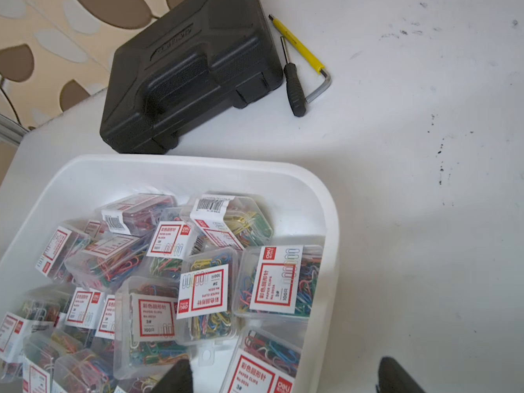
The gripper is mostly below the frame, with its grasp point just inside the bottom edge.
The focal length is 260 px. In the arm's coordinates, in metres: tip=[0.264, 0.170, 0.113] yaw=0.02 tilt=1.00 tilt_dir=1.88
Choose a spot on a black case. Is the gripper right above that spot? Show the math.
Black case: pixel (199, 64)
Spot straight below the gripper: (344, 373)
Error right in the picture ~ -0.124 m
Error up in the picture ~ 0.293 m
Picture right, in the arm's axes = (cos(yaw), sin(yaw)) = (cos(0.02), sin(0.02)) = (1.000, 0.020)
Picture up, in the arm's axes = (-sin(yaw), cos(yaw)) = (-0.020, 1.000)
Move = error right * picture right + error up * picture up = -0.124 * (1.000, 0.020) + 0.293 * (-0.020, 1.000) = (-0.130, 0.291) m
Target = tip + move = (0.264, 0.170) + (-0.130, 0.291) = (0.134, 0.461) m
Distance to move = sqrt((-0.130)**2 + 0.291**2) = 0.319 m
Lined up (within 0.02 m)? 0.319 >= 0.02, so no
